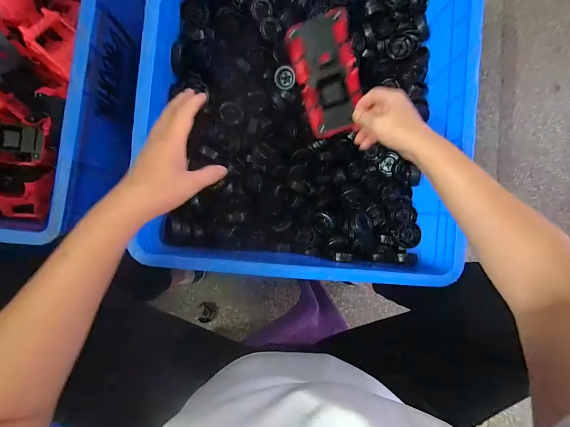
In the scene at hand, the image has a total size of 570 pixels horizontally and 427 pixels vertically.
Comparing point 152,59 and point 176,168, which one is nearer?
point 176,168

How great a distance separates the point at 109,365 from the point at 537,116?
3.946 feet

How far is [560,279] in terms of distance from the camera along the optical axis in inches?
10.15

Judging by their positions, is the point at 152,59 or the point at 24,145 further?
the point at 24,145

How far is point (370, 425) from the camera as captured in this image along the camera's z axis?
18.9cm

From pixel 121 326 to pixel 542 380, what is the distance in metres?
0.53

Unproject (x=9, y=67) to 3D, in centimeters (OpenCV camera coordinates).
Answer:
(-40.8, -21.8, 42.1)

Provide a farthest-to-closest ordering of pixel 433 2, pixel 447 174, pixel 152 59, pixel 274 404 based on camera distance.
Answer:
pixel 433 2 > pixel 152 59 > pixel 447 174 > pixel 274 404

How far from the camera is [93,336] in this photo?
443mm

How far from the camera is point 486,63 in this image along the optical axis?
830mm

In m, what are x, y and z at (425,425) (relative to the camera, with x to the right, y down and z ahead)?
(0.095, 0.143, 0.197)

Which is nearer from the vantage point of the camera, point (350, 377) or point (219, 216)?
point (350, 377)

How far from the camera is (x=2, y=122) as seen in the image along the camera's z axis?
0.49m

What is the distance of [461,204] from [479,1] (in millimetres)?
332

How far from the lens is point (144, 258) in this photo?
391 mm

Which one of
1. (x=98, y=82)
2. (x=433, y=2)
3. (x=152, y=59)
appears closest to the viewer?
(x=152, y=59)

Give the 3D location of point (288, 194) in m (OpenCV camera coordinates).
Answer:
(0.006, -0.035, 0.533)

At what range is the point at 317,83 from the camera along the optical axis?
41.1 centimetres

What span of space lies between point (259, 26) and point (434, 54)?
0.33m

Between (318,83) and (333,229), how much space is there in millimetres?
247

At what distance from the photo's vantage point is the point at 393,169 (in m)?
0.56

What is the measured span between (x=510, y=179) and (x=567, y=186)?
0.17m

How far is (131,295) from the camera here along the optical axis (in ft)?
1.57
